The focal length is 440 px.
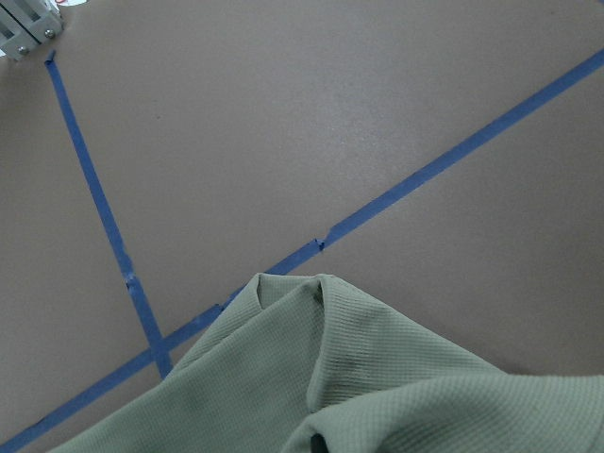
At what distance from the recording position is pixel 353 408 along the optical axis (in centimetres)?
16.3

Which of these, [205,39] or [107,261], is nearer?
[107,261]

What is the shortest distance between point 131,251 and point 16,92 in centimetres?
26.2

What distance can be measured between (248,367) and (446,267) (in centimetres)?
13.1

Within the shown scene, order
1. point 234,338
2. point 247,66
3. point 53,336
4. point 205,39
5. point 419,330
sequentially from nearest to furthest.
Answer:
1. point 419,330
2. point 234,338
3. point 53,336
4. point 247,66
5. point 205,39

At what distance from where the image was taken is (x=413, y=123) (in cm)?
30.6

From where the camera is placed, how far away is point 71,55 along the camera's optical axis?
0.448 meters

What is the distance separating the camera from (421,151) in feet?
0.967

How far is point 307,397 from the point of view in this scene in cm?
24.4

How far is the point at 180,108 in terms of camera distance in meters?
0.371

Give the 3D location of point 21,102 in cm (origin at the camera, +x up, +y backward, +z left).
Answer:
(12.3, -43.7, 28.4)

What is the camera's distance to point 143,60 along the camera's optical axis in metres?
0.412

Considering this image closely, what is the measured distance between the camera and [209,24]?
1.332 ft

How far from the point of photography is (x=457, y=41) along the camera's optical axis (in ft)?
1.073

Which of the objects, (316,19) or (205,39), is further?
(205,39)

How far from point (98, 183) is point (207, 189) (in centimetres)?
10.2

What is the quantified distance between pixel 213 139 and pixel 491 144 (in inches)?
8.02

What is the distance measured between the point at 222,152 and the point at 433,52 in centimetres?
17.7

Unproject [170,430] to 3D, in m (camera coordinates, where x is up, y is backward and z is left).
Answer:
(-0.120, -0.255, 0.078)

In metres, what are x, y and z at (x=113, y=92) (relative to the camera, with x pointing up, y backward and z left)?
(0.124, -0.405, 0.176)

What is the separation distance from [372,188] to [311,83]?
109 millimetres

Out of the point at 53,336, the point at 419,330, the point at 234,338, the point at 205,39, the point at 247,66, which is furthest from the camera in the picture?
the point at 205,39

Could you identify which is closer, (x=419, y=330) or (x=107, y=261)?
(x=419, y=330)
